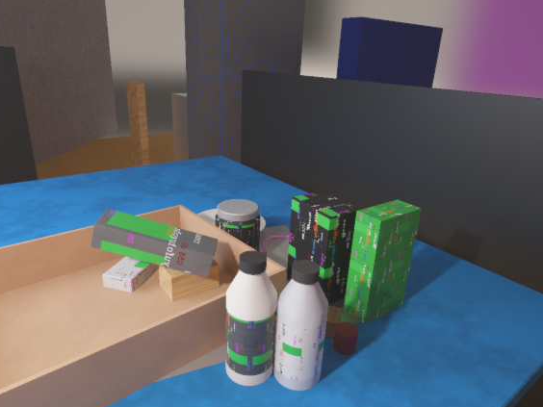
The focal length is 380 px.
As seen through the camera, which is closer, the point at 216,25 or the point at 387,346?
the point at 387,346

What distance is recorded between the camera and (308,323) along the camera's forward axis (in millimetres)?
407

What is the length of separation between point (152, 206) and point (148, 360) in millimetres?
552

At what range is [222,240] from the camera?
645 mm

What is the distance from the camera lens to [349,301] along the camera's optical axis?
22.48 inches

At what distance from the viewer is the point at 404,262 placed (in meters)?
0.567

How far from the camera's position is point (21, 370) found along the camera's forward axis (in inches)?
17.37

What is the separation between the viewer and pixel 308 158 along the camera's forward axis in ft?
3.885

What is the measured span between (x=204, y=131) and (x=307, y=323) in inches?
71.80

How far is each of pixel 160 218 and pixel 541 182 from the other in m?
0.705

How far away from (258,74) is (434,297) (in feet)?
3.126

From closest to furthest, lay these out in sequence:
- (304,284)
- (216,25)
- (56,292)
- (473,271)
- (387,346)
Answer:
(304,284) < (387,346) < (56,292) < (473,271) < (216,25)

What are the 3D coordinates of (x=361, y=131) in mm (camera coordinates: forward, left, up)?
(1004, -235, 190)

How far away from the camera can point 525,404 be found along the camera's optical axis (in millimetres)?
806

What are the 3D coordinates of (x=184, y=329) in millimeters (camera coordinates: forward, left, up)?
(447, 102, -147)

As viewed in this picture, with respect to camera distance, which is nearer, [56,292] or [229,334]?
[229,334]

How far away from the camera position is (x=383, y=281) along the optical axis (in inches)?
21.59
